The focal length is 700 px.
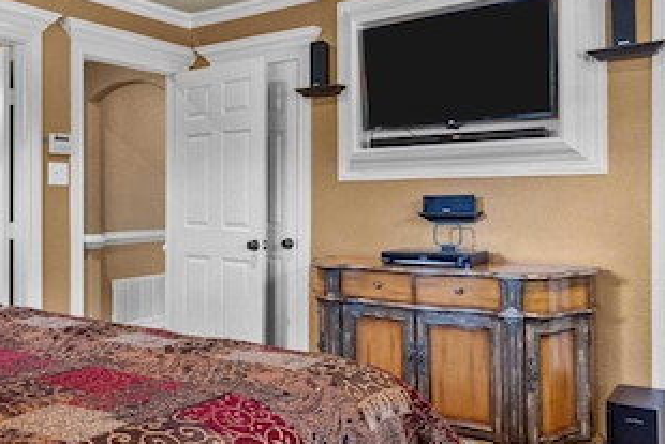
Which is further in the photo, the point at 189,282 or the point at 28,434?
the point at 189,282

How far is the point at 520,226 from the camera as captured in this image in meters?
3.75

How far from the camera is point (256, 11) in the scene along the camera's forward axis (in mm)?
4602

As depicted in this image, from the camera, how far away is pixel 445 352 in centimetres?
332

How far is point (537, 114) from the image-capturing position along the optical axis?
3.64 m

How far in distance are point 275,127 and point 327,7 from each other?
32.6 inches

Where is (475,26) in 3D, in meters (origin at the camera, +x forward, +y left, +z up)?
(3.78, -0.71, 1.01)

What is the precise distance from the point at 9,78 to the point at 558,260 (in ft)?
10.3

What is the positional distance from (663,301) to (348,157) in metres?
1.77

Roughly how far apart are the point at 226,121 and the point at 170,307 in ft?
4.43

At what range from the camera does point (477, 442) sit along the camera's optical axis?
325 centimetres

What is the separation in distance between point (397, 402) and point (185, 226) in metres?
3.34

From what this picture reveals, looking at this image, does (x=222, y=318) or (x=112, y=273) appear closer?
(x=222, y=318)

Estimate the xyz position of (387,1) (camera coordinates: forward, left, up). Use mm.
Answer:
(4087, -291, 1263)

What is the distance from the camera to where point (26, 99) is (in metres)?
3.76

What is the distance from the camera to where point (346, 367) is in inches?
64.3

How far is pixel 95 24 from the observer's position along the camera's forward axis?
13.5 ft

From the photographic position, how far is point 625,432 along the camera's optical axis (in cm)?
308

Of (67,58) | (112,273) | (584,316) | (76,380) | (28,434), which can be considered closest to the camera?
(28,434)

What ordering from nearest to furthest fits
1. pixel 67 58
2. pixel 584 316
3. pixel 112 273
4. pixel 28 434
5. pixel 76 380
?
pixel 28 434, pixel 76 380, pixel 584 316, pixel 67 58, pixel 112 273

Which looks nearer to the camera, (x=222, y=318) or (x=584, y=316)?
(x=584, y=316)

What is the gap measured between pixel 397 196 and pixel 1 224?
2.31m

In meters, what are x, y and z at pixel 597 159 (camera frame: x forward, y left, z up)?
(3.55, -1.22, 0.29)
